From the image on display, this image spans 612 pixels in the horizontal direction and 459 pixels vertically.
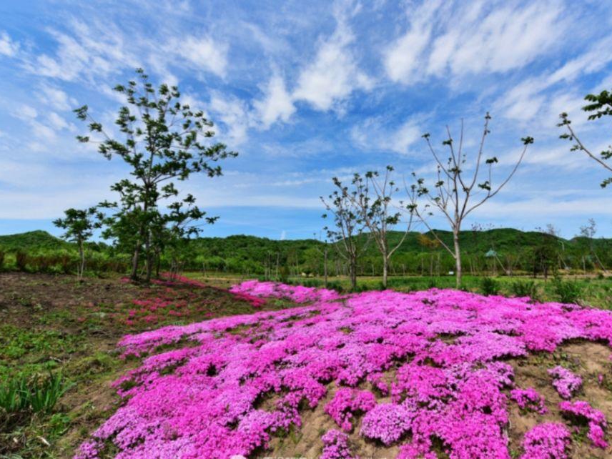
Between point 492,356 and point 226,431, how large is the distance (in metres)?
4.55

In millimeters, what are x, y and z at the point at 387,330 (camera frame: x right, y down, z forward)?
(2003, 2442, 6901)

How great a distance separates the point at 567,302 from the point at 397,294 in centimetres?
591

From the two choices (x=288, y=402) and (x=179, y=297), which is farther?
(x=179, y=297)

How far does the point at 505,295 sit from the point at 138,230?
22934mm

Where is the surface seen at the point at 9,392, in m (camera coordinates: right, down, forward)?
(-4.90, 2.75, 5.57)

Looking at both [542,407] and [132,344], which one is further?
[132,344]

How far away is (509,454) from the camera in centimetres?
317

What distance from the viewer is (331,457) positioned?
3693mm

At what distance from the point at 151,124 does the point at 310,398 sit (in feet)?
82.0

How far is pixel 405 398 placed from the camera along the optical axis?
442 cm

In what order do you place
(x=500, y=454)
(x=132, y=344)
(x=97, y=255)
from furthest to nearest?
(x=97, y=255) > (x=132, y=344) > (x=500, y=454)

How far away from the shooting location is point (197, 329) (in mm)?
11536

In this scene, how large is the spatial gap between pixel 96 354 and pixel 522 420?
36.4ft

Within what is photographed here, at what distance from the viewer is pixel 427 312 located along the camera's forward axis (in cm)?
798

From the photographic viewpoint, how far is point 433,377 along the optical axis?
4.62 meters

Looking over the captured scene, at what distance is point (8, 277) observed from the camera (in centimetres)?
1890

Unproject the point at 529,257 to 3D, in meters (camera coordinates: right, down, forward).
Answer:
(40.49, 5.12, 49.12)

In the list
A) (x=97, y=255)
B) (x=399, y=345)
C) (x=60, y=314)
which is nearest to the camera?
(x=399, y=345)

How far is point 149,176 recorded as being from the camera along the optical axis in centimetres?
2420

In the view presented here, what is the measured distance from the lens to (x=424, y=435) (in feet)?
12.0

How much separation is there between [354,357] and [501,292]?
8.03 meters

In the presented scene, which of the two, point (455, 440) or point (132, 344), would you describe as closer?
point (455, 440)
